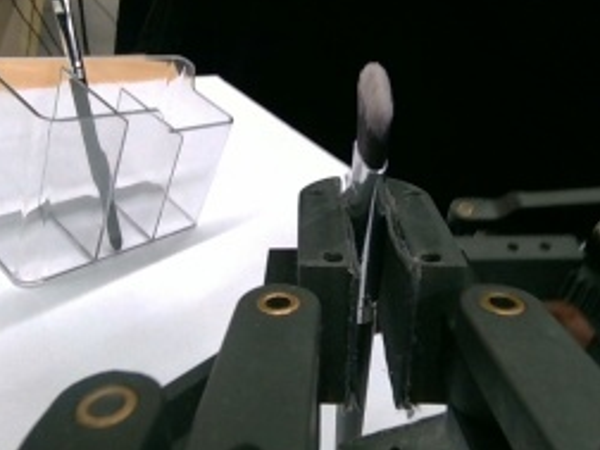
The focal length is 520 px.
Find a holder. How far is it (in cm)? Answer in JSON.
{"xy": [98, 153], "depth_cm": 25.1}
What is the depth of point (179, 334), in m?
0.278
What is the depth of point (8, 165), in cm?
24.5
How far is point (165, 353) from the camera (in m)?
0.265
